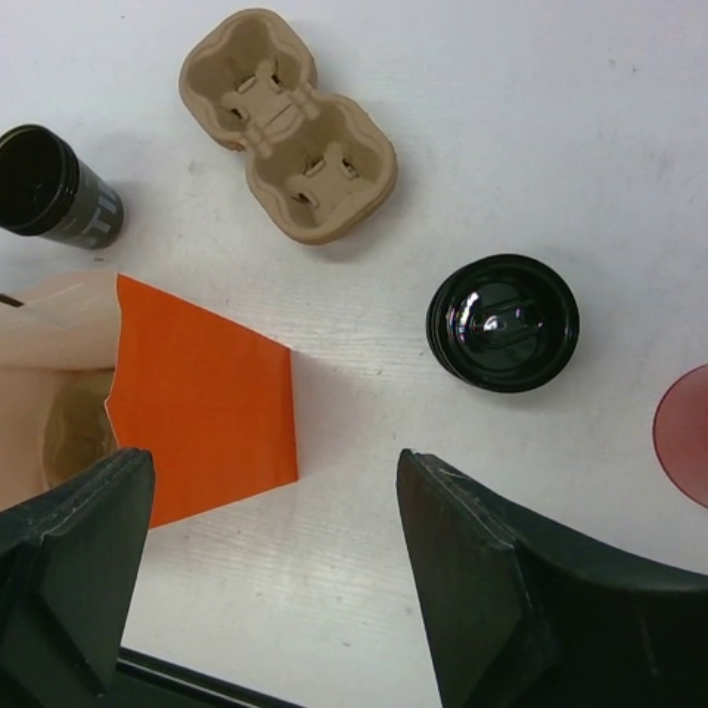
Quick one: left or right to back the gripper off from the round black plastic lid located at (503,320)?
left

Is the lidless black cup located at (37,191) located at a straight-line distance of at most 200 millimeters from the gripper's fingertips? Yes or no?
no

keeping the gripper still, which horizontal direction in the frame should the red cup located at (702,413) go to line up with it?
left

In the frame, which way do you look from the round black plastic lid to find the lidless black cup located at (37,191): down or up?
up

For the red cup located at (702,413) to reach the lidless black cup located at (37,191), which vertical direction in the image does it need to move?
up

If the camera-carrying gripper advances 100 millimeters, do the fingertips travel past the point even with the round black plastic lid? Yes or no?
no

